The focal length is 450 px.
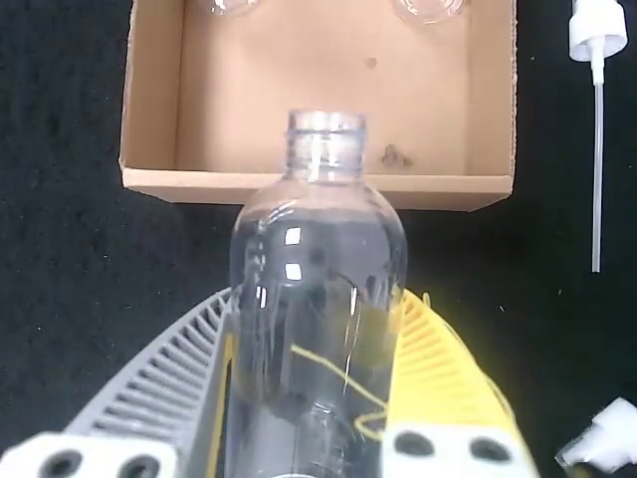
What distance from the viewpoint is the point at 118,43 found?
0.838ft

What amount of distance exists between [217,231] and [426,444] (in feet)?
0.582

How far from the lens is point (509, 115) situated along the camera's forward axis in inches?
7.36

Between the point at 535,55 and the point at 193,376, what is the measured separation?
0.228 metres

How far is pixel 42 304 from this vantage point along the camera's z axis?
0.791 feet

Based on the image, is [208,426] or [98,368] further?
[98,368]

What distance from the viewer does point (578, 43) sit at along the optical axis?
0.224 metres

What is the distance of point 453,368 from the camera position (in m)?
0.096

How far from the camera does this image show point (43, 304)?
0.241 metres

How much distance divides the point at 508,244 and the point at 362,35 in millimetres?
131

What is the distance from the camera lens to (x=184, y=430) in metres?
0.081

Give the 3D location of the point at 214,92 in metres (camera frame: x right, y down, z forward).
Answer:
(-0.050, -0.076, 0.245)

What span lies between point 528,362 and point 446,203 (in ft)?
0.279

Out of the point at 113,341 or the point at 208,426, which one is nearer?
the point at 208,426

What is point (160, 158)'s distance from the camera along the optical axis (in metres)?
0.221

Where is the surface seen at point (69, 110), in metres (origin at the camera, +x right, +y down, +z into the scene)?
(-0.133, -0.068, 0.253)

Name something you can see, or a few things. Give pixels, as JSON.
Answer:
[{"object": "uncapped bottle", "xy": [318, 259]}]
